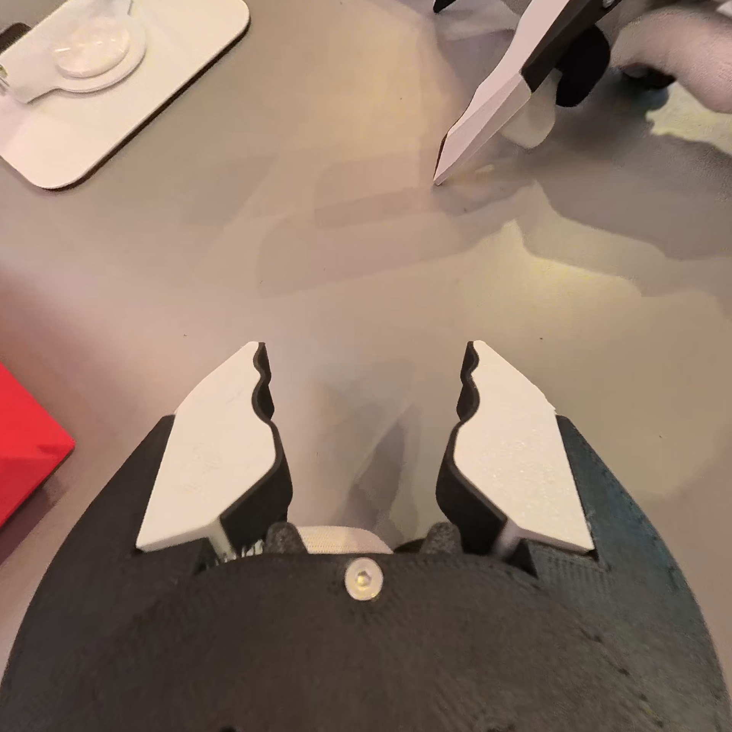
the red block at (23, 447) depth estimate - 14.7 cm.
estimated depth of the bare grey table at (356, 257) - 20.0 cm.
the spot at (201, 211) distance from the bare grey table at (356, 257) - 11.9 cm.
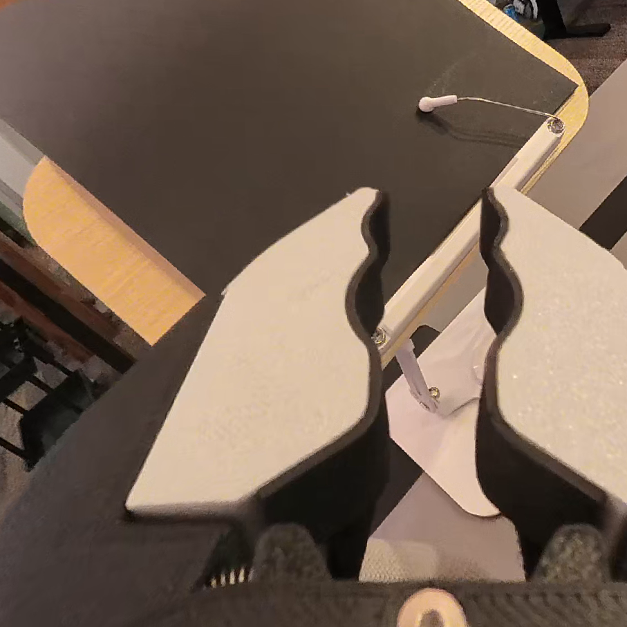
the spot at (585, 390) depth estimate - 7.2 cm.
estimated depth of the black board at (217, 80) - 38.3 cm.
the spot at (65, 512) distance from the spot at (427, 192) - 30.6 cm.
